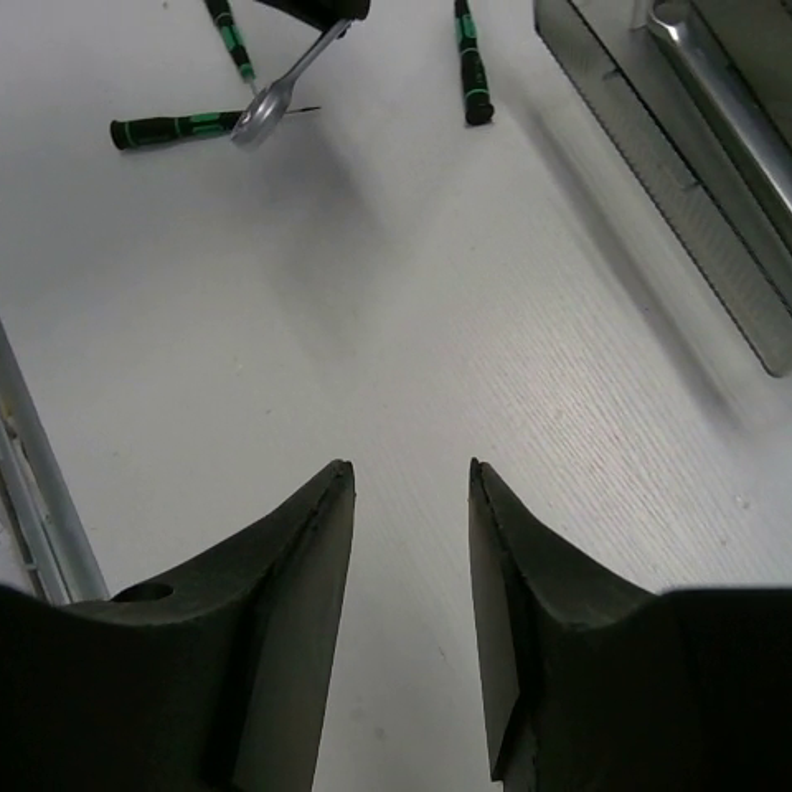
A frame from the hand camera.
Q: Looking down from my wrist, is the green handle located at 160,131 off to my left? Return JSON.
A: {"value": true}
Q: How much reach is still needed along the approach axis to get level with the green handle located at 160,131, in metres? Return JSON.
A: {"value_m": 0.342}
